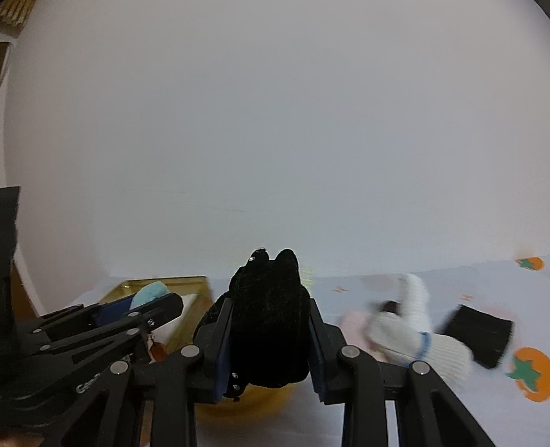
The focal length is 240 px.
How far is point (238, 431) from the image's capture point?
0.483ft

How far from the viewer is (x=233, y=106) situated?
1.208ft

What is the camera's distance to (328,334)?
3.28 inches

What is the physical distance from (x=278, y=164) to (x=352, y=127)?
133 millimetres

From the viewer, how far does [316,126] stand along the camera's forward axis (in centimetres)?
35.4

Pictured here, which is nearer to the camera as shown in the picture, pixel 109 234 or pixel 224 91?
pixel 224 91

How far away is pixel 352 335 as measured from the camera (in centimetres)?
23.2

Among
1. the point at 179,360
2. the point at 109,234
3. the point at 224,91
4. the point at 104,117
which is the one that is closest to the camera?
the point at 179,360

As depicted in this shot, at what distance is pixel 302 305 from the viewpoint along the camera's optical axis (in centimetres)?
10.0

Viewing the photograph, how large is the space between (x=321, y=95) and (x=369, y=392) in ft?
1.244

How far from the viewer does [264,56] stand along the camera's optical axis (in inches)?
12.87

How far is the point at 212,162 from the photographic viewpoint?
40.6 cm

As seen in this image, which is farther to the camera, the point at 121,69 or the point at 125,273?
the point at 125,273

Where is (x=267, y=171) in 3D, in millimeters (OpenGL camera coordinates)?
(-12, 86, -392)

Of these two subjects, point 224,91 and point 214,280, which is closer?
point 224,91

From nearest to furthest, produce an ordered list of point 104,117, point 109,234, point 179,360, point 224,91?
point 179,360
point 224,91
point 104,117
point 109,234

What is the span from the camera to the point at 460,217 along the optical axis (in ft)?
1.111

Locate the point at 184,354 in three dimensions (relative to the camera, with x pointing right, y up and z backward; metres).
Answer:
(-0.030, -0.043, -0.068)

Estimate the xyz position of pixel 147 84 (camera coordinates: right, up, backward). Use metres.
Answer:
(-0.247, 0.283, -0.372)

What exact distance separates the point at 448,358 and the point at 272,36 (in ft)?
1.581

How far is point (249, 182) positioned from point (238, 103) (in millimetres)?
139

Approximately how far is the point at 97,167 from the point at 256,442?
24.21 inches

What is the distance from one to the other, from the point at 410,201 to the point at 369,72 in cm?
22.0
